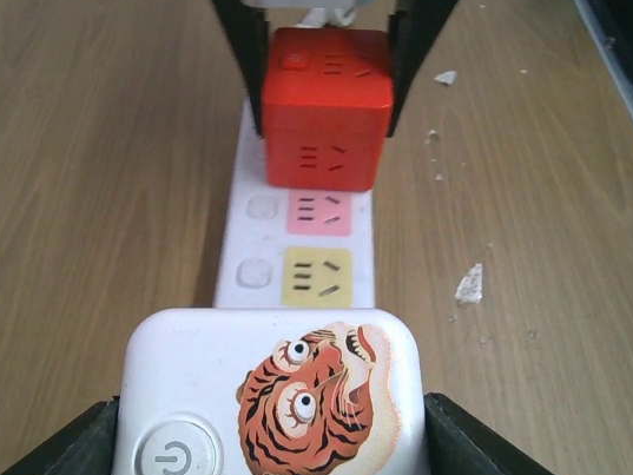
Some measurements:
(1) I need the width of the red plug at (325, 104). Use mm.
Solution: 58 mm
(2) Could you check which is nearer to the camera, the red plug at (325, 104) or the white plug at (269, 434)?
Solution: the white plug
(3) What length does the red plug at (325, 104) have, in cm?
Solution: 8.2 cm
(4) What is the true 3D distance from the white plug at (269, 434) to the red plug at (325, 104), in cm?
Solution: 16.4 cm
